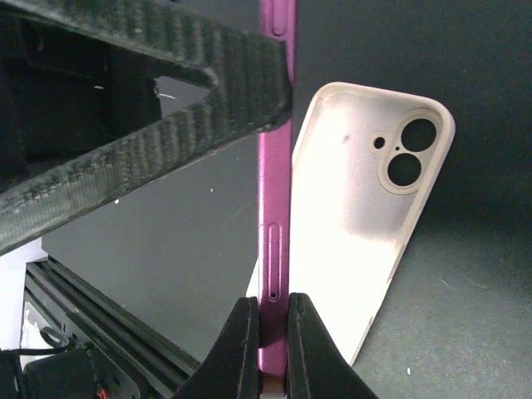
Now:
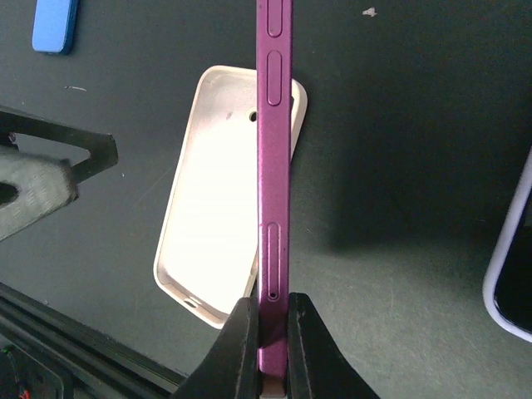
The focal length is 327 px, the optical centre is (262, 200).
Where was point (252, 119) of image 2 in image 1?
[376, 145]
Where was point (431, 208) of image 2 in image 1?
out of view
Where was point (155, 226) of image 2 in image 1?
[245, 248]
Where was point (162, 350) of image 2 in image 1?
hidden
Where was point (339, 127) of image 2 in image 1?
[498, 166]
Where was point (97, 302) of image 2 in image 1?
[176, 315]
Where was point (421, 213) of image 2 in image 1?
out of view
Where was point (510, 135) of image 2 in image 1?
out of view
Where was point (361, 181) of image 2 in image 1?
[527, 236]
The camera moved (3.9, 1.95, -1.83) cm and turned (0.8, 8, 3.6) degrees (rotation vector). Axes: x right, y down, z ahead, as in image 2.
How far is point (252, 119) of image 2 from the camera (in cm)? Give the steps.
Match in image 1: (376, 145)
Lens distortion: small
Corrected for the turn = (376, 145) rotated by (-0.8, -8, -3.6) degrees = (323, 146)
Disparity in x = 323 - 252 = 71 px
Pixels from centre = 323 - 262 = 61 px
Depth = (focal length * move right - pixels from centre * move ahead) / disparity = (327 * 3.9 - 61 * (-1.83)) / 71 = (1275.3 - (-111.63)) / 71 = 1386.93 / 71 = 19.5 cm
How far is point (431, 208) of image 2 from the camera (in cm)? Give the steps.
Match in image 1: out of view, so can't triangulate
Depth by eye ≈ 14.3 cm
